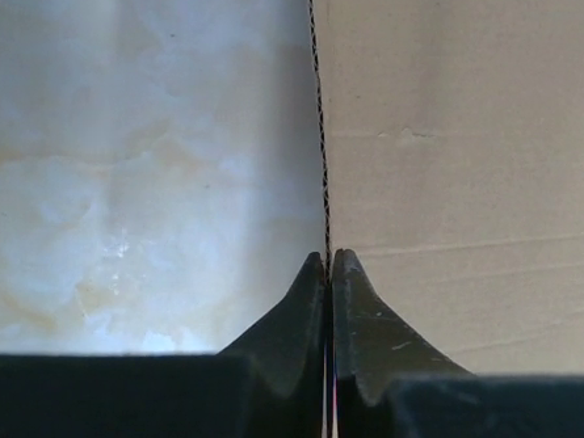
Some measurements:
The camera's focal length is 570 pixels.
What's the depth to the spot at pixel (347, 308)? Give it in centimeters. Approximately 10 cm
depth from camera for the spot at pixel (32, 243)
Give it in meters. Approximately 0.19 m
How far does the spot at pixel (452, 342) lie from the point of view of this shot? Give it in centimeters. Approximately 20 cm
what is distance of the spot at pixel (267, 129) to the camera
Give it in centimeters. Approximately 20 cm
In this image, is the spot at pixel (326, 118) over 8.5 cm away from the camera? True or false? True
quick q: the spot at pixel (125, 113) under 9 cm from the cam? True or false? False
